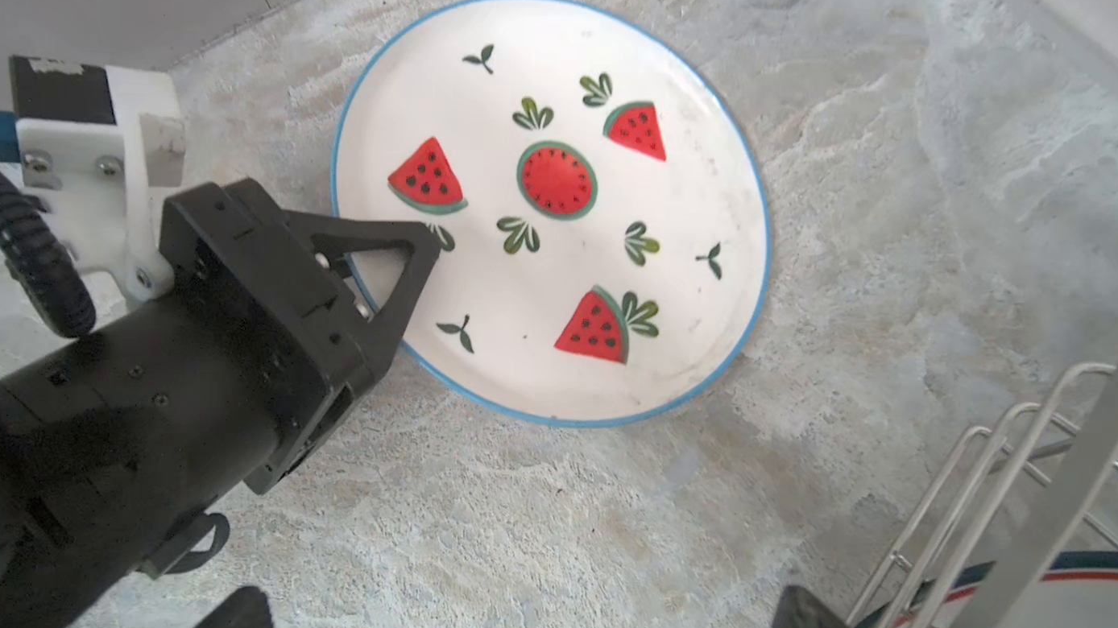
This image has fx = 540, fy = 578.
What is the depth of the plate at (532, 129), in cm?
24.9
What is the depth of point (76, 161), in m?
0.167
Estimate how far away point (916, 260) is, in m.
0.267
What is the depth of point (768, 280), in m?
0.267
